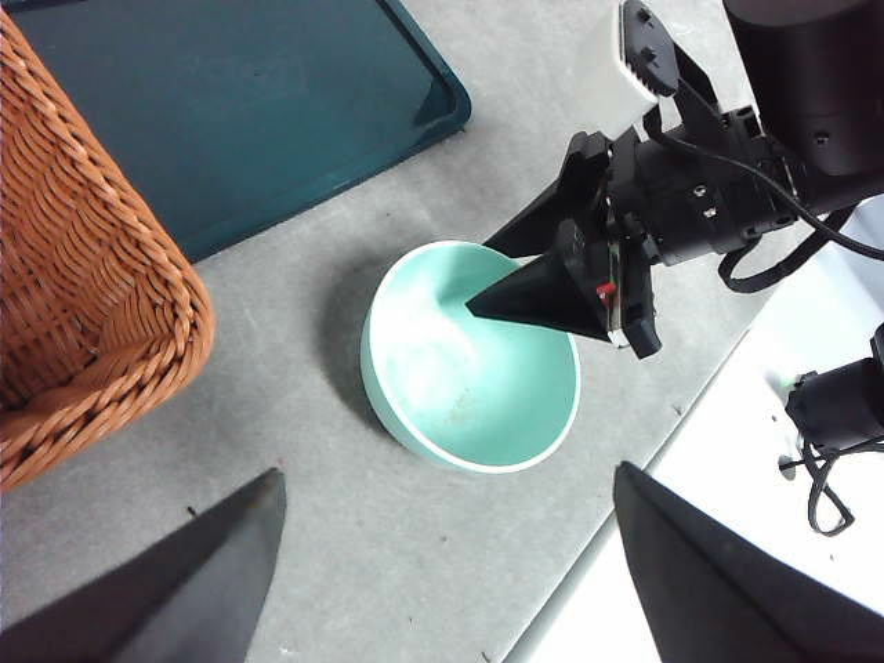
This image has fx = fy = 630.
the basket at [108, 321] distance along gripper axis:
13.7 cm
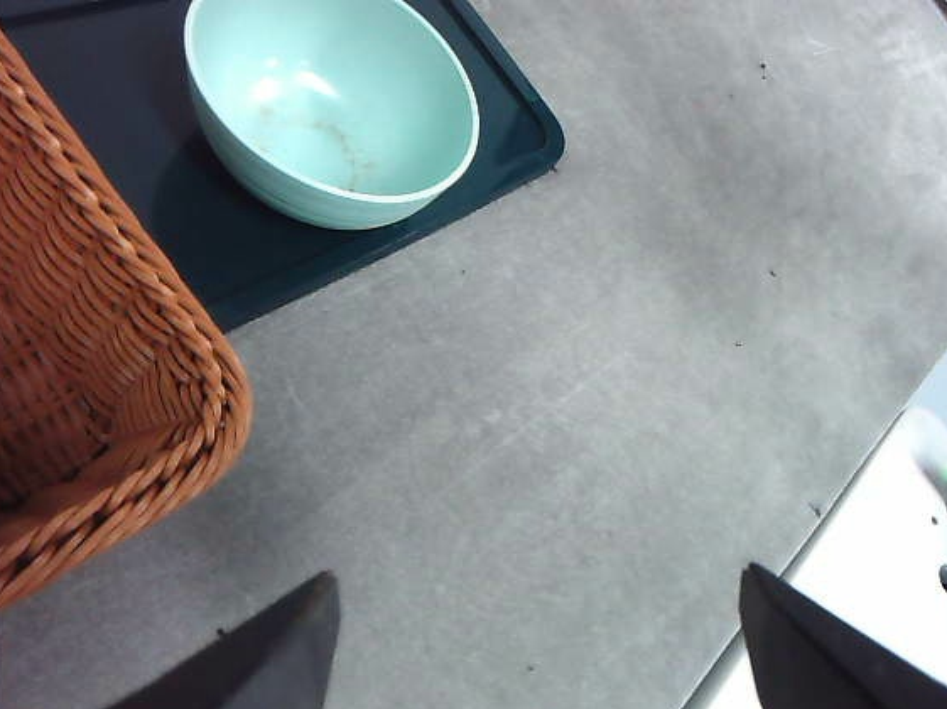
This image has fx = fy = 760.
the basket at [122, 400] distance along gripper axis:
13.7 cm
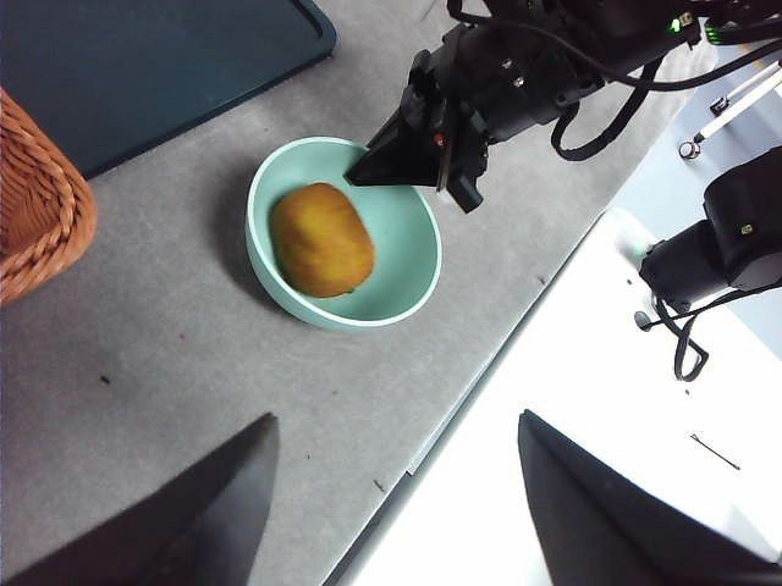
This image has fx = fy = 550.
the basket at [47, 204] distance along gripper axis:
14.3 cm
